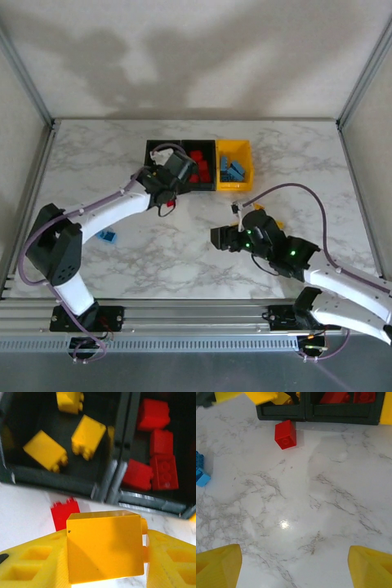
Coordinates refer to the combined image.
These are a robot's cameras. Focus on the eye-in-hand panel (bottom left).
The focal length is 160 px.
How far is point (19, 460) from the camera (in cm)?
19.2
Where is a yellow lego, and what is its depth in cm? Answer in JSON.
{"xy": [104, 553], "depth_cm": 8.2}
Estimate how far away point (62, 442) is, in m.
0.229
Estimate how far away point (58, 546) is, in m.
0.072
